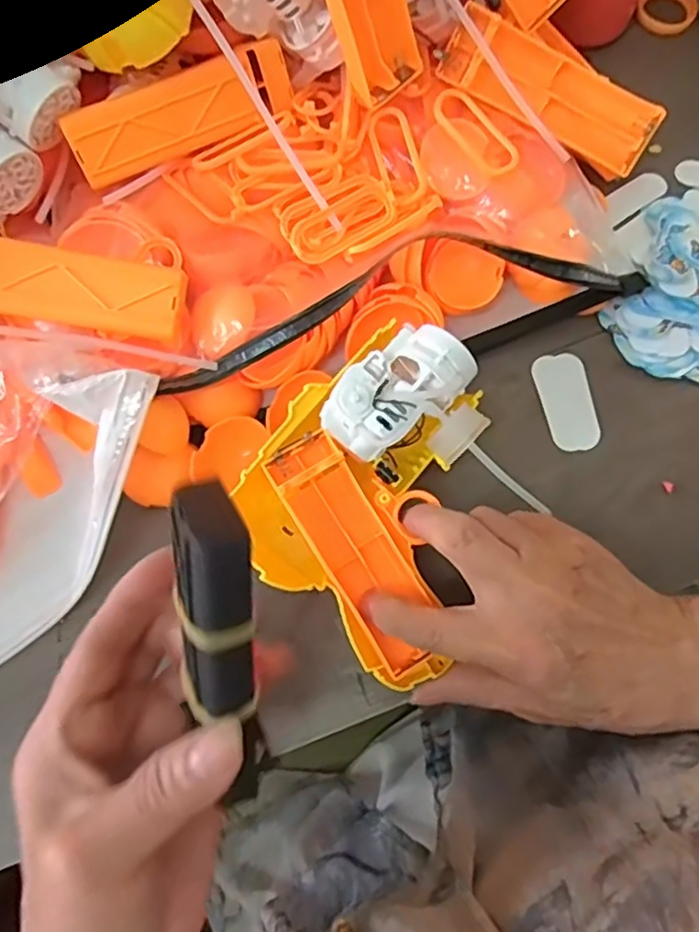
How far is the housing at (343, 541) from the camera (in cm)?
29.3
